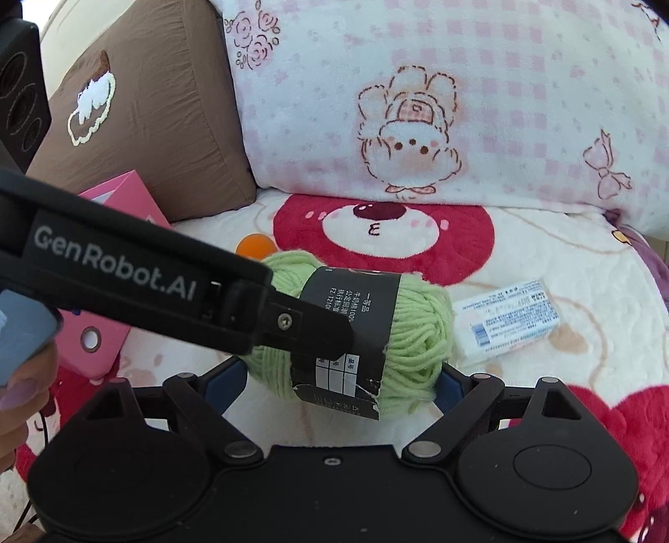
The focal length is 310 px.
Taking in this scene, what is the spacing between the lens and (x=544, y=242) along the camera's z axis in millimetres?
234

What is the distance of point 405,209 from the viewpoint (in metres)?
0.302

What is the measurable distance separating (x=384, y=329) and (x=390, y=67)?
0.795 ft

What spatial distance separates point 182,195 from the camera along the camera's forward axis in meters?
0.349

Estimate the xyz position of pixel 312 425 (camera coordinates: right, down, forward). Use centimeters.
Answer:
(-1.2, 8.6, 18.4)

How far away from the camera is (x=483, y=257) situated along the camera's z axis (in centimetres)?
24.1

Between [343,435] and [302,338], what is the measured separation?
11.1 cm

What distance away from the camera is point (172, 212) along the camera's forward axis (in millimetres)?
369

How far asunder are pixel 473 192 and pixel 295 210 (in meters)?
0.191

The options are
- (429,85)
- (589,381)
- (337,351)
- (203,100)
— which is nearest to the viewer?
(337,351)

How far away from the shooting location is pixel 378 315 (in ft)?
0.388

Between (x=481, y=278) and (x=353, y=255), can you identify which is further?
(x=353, y=255)

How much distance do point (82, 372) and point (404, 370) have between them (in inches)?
11.39

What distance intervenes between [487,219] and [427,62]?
0.160 metres

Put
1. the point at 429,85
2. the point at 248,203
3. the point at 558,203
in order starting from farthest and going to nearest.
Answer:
the point at 248,203
the point at 558,203
the point at 429,85

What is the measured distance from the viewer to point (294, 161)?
0.311 meters

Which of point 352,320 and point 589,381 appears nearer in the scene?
point 352,320

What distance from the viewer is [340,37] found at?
8.38 inches

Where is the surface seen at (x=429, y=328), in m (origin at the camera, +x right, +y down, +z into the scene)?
(0.038, 0.015, 0.116)

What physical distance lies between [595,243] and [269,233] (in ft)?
1.100

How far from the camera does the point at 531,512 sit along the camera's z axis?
0.107 ft

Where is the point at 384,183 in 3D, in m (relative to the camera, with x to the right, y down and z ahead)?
(0.056, -0.110, 0.307)

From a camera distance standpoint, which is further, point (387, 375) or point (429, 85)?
point (429, 85)
